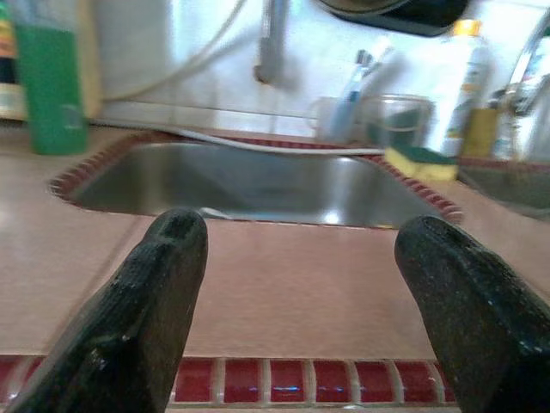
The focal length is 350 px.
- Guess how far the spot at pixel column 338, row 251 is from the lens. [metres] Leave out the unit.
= 0.254
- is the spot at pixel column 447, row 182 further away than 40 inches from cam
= no
